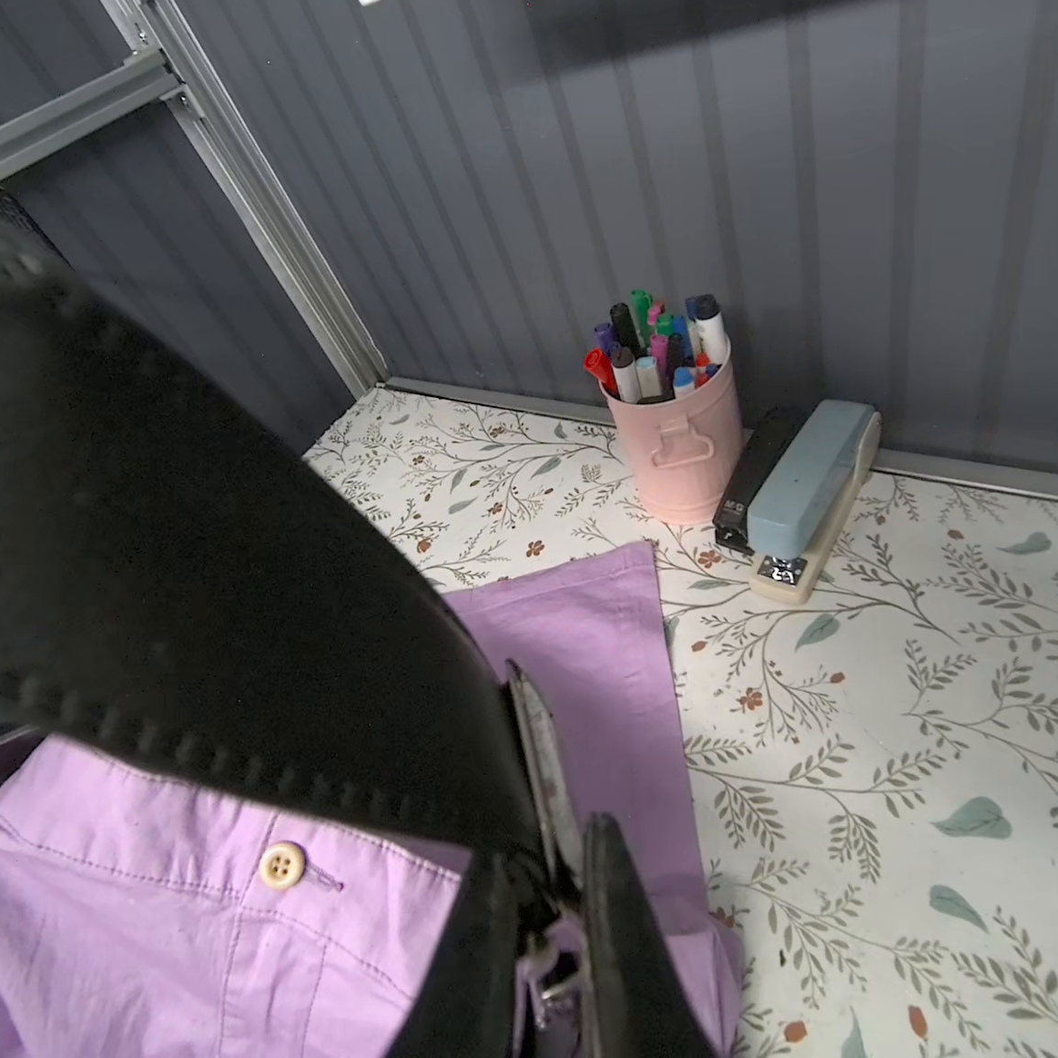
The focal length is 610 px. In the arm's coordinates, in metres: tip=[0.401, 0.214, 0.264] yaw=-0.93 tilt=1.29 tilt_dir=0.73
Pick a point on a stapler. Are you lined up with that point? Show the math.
Stapler: pixel (800, 509)
Going straight down, the gripper lands at: (563, 850)
Gap right in the picture ~ 0.089 m
Gap up in the picture ~ 0.231 m
Picture right, in the arm's axes = (cos(yaw), sin(yaw)) = (cos(-0.93), sin(-0.93)) = (0.598, -0.802)
Picture up, in the arm's axes = (-sin(yaw), cos(yaw)) = (0.802, 0.598)
Move = gap right * picture right + gap up * picture up = 0.089 * (0.598, -0.802) + 0.231 * (0.802, 0.598) = (0.238, 0.067) m
Target = tip + move = (0.401, 0.214) + (0.238, 0.067) = (0.639, 0.281) m
Length of the move = sqrt(0.238**2 + 0.067**2) = 0.247 m
Lined up (within 0.02 m)? 0.247 >= 0.02, so no
